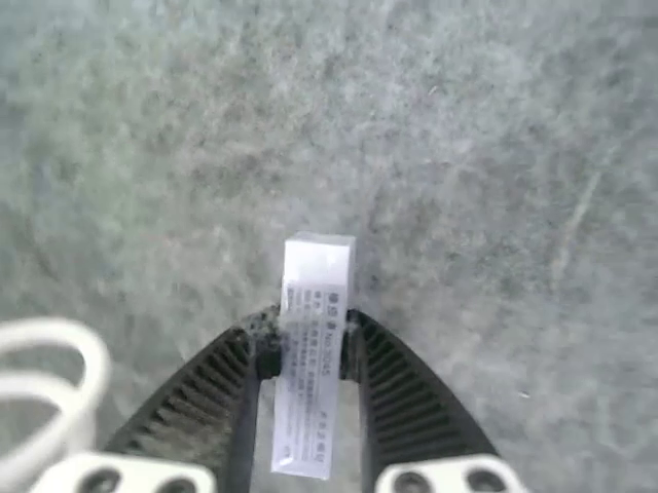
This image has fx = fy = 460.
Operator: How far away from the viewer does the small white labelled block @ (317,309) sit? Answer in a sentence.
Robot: The small white labelled block @ (317,309) sits about 11.9 cm away.
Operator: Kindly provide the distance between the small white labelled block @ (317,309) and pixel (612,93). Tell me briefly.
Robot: Straight line: 10.5 cm.
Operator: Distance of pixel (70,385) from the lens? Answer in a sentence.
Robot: That's 16.4 cm.
